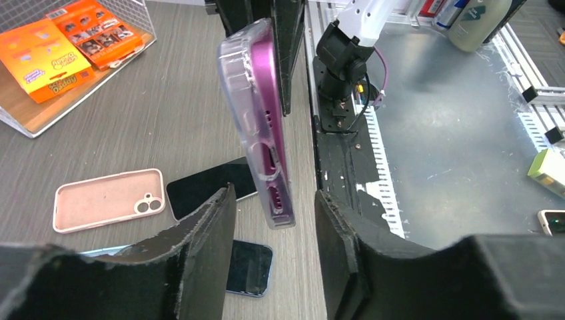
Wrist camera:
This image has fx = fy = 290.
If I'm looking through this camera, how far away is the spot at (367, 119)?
about 574 mm
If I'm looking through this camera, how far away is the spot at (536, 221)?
about 505 mm
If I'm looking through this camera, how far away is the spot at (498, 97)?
about 651 mm
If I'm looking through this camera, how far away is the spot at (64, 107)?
about 496 mm
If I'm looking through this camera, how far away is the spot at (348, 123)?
about 555 mm
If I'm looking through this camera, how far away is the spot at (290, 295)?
about 405 mm
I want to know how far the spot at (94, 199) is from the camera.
about 433 mm
